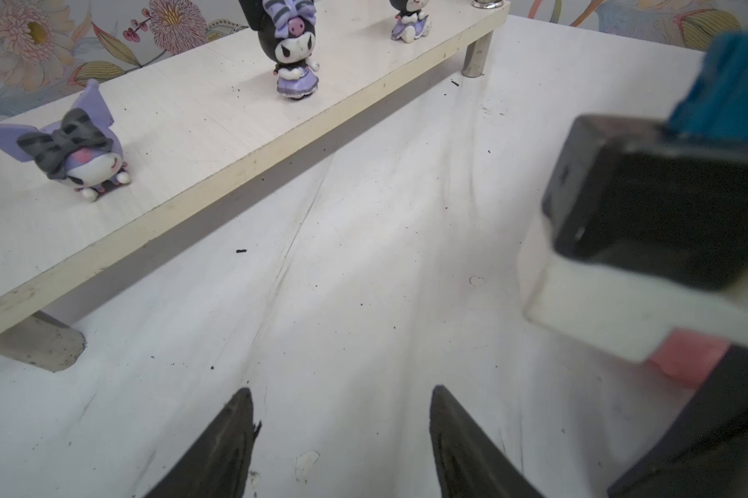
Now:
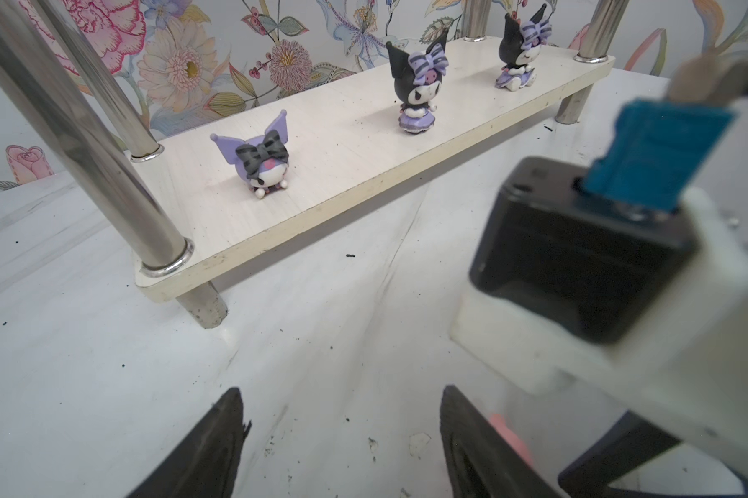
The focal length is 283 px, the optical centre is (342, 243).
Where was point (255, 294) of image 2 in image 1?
[123, 315]
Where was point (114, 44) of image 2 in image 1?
out of view
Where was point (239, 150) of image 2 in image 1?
[22, 142]
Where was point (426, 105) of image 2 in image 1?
[303, 63]
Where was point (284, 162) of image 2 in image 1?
[107, 150]
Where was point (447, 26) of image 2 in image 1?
out of view
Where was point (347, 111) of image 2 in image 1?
[223, 76]
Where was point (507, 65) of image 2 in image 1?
[400, 12]
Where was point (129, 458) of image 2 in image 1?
out of view
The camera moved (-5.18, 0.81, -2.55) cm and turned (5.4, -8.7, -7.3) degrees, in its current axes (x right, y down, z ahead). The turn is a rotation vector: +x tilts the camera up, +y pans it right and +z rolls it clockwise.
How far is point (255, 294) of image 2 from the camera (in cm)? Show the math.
Match in image 1: (123, 315)
Lens distortion: small
With the camera's turn undone = (123, 315) rotated by (-5.4, 8.7, 7.3) degrees = (173, 311)
Disparity in x = 173 - 255 = -82 px
Pixels from centre = 173 - 342 = -169 px
Depth = (focal length · move right - pixels from centre · move ahead) / disparity = (283 · (-5.18) - (-169) · (-2.55)) / (-82) = (-1465.94 - 430.95) / (-82) = -1896.89 / (-82) = 23.1 cm
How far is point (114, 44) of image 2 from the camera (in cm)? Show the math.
Match in image 1: out of view, so can't triangulate
Depth ≈ 42.0 cm
